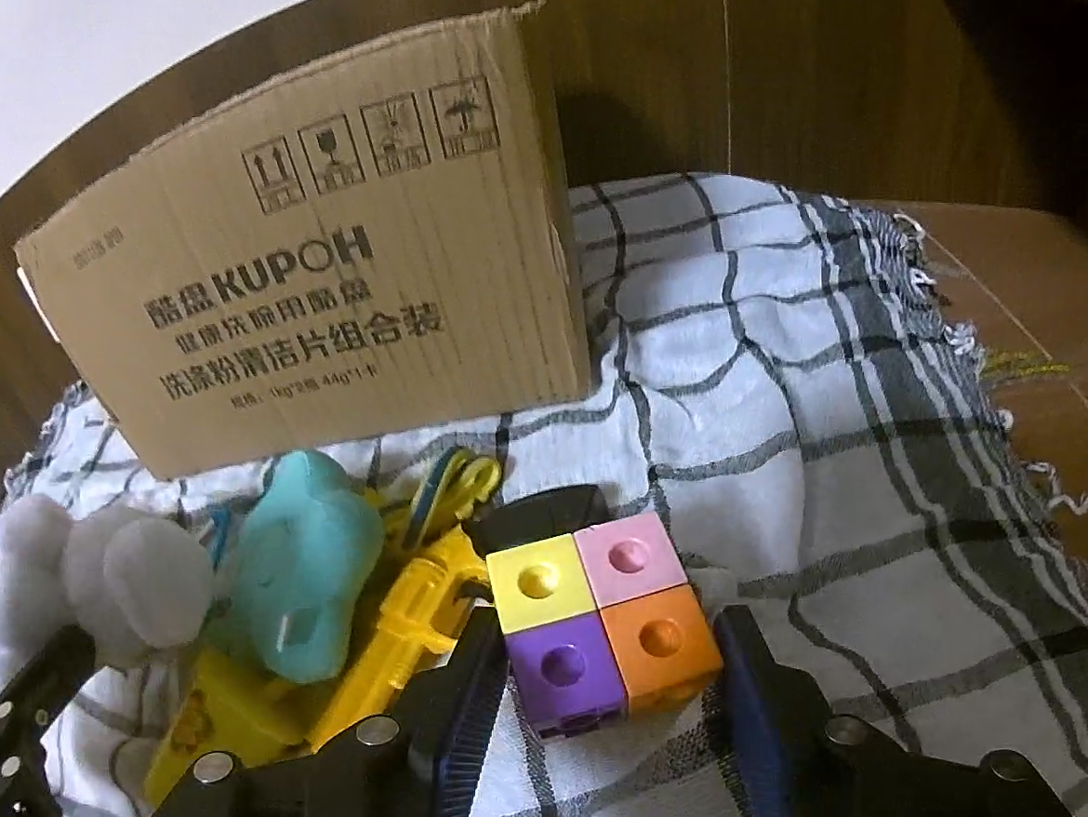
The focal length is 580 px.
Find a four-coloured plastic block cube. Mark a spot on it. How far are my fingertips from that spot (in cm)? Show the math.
Where the fingertips would meet: at (612, 633), depth ~ 12.9 cm
Four-coloured plastic block cube: at (598, 609), depth ~ 11.1 cm
Forward = object depth - fingertip depth = 11.1 - 12.9 = -1.8 cm
Right of the fingertips ~ -0.3 cm
Down from the fingertips ~ -1.0 cm
Straight-line distance = sqrt(forward**2 + right**2 + down**2) = sqrt((-1.8)**2 + (-0.3)**2 + (-1.0)**2) = 2.1 cm
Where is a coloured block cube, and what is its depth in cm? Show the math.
Location: (629, 559)
Edges: (584, 571), (672, 545)
Apparent size = sqrt((672 - 584)**2 + (571 - 545)**2) = 92 px
Physical size ~ 1.9 cm
Distance from the camera = focal length * physical size / apparent size = 580 * 1.9 / 92 = 12.0 cm
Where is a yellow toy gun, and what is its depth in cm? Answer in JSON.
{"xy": [422, 614], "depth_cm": 16.3}
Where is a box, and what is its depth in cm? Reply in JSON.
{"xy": [345, 253], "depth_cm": 16.5}
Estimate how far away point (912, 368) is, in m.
0.221
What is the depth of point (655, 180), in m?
0.346
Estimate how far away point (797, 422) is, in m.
0.208
